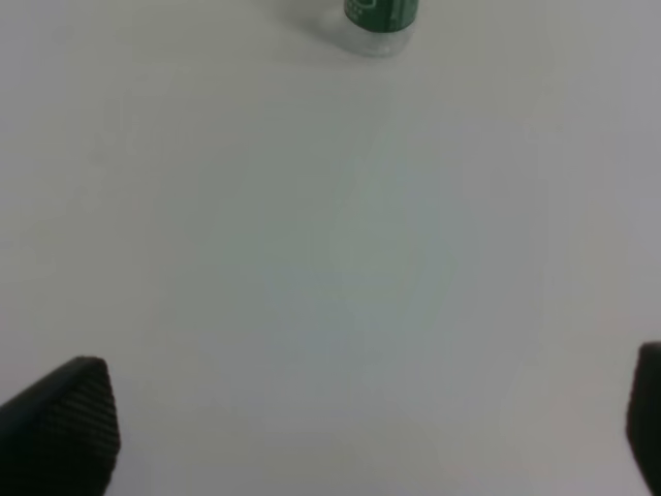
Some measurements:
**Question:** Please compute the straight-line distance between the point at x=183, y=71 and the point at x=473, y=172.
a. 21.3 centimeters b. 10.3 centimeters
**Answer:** a

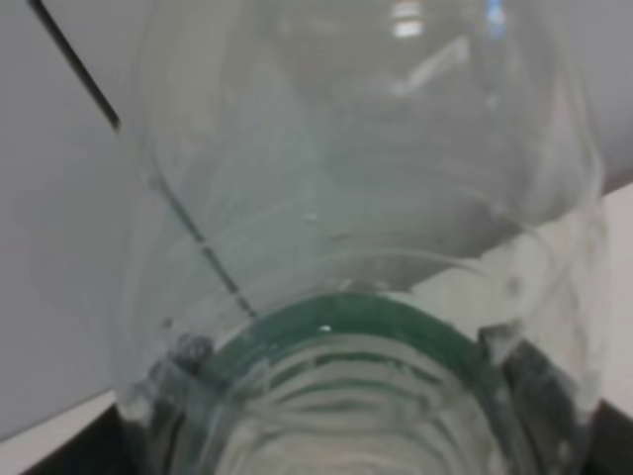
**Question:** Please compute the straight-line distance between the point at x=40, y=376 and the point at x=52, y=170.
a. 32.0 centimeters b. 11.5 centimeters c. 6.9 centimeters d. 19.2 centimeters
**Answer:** b

